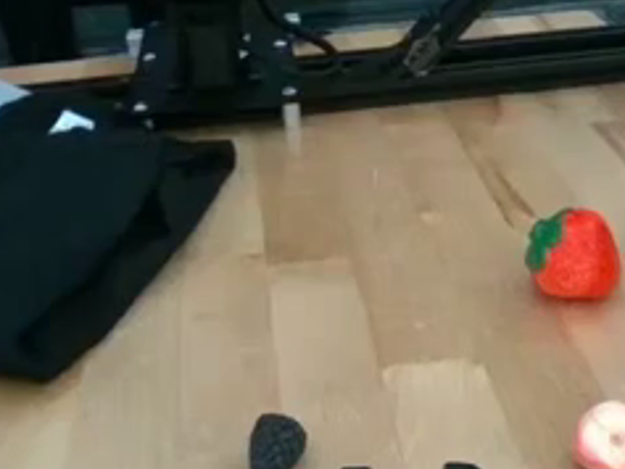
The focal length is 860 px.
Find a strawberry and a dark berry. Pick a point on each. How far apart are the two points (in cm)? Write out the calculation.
Strawberry: at (573, 259), depth ≈ 41.0 cm
Dark berry: at (280, 436), depth ≈ 34.2 cm
Difference across the image ≈ 15.7 cm
Depth difference = 41.0 - 34.2 = 6.8 cm
Straight-line distance = √(difference across the image² + depth difference²) = √(15.7² + 6.8²) = 17.1 cm
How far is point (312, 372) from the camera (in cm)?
39.8
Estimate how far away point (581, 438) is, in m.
0.330
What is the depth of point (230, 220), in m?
0.517
